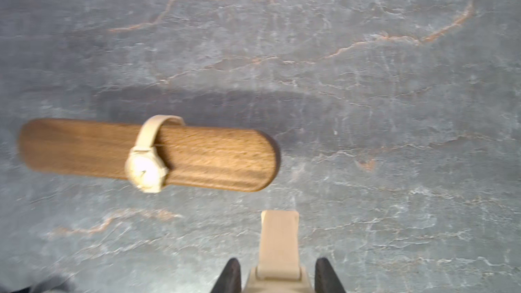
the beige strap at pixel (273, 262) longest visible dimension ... 2.4 cm.
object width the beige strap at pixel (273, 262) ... 1.4 cm.
